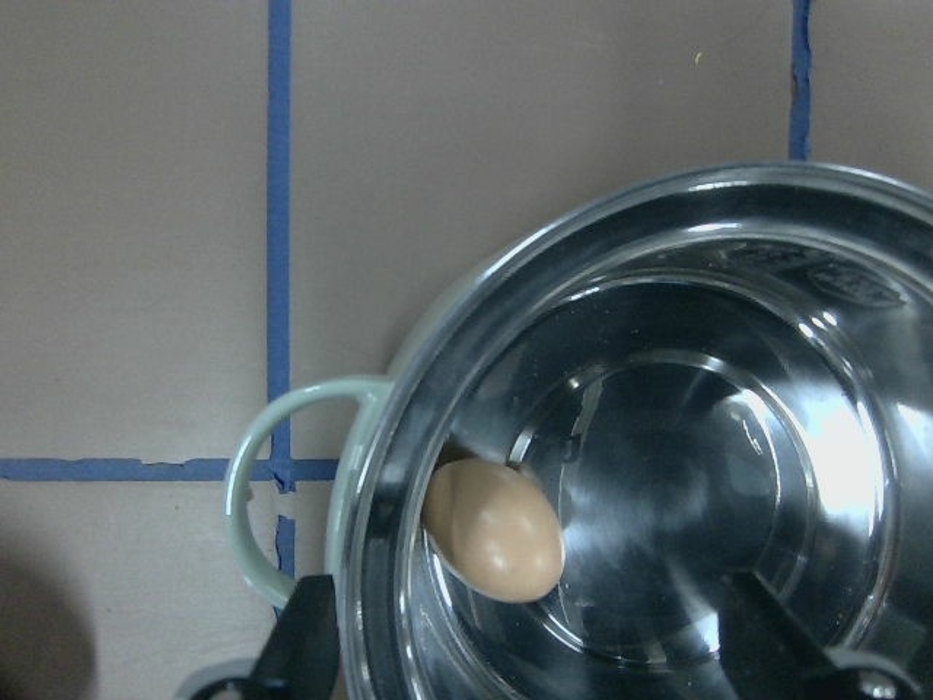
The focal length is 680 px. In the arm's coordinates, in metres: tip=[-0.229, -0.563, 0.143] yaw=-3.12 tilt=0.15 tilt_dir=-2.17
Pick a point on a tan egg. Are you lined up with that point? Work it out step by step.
Tan egg: at (490, 521)
Where the gripper would land: (488, 519)
Error right in the image: about 0.000 m
Error up in the image: about -0.001 m
Image right, in the arm's axes = (cos(yaw), sin(yaw)) = (cos(-3.12), sin(-3.12)) = (-1.000, -0.022)
Image up, in the arm's axes = (-sin(yaw), cos(yaw)) = (0.022, -1.000)
Move = error right * image right + error up * image up = 0.000 * (-1.000, -0.022) + (-0.001) * (0.022, -1.000) = (0.000, 0.001) m
Goal = tip + move = (-0.229, -0.563) + (0.000, 0.001) = (-0.229, -0.562) m
Length of the move = sqrt(0.000^2 + 0.001^2) = 0.001 m
Lined up (within 0.02 m)? 0.001 < 0.02, so yes
